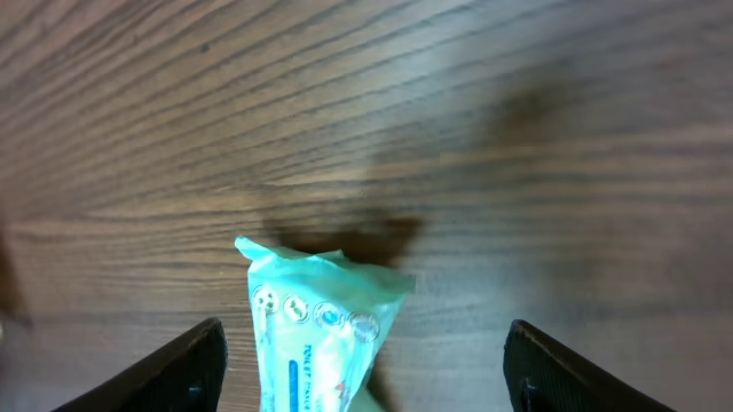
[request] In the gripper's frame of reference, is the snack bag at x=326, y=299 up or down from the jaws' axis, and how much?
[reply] down: 0.024 m
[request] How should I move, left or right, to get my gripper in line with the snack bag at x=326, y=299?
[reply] left
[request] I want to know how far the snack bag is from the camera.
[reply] 0.146 m
